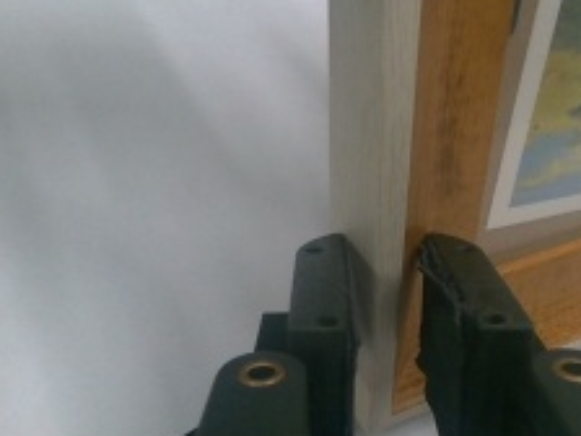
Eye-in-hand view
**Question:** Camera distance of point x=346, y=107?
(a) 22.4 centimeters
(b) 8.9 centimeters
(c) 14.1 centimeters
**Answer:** (b)

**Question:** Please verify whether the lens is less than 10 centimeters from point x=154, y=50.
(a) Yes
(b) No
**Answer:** (b)

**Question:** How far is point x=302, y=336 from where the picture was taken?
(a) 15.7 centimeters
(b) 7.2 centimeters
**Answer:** (b)

